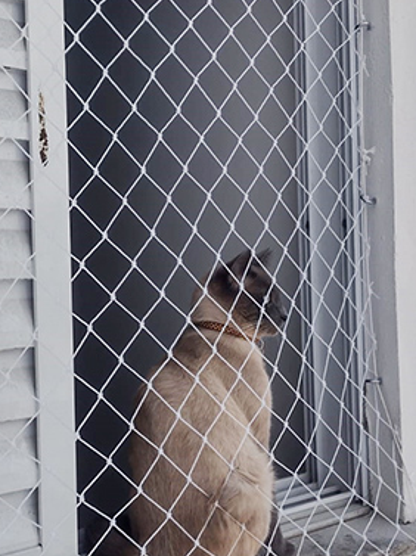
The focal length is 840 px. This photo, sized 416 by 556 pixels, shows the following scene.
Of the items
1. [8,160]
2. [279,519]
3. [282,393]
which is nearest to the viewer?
[8,160]

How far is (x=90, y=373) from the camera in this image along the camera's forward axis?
265cm

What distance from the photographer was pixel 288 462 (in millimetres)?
2362

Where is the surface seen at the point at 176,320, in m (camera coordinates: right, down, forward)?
(-0.10, 0.14, 2.66)

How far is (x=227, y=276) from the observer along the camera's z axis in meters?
1.95

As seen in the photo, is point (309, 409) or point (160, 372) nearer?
point (160, 372)

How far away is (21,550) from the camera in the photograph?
144cm

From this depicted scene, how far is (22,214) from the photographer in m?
1.52

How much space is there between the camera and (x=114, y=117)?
2669 mm

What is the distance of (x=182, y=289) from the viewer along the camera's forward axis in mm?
2662

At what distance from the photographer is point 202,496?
157 centimetres

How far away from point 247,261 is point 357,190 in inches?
14.4

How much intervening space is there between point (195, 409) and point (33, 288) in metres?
0.40

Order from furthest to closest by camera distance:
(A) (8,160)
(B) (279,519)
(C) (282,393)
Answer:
(C) (282,393)
(B) (279,519)
(A) (8,160)

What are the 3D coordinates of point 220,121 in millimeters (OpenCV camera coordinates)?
(35, -460, 2552)

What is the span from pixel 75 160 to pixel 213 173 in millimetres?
438

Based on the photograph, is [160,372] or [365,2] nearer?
[160,372]

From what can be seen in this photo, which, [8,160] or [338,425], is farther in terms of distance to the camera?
[338,425]

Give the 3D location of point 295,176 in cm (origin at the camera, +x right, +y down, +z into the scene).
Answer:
(22, -26, 222)

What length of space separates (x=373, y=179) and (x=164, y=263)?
2.56 feet

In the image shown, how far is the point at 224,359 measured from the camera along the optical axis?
181 cm

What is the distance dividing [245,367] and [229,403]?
14 centimetres

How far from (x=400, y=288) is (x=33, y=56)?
40.3 inches
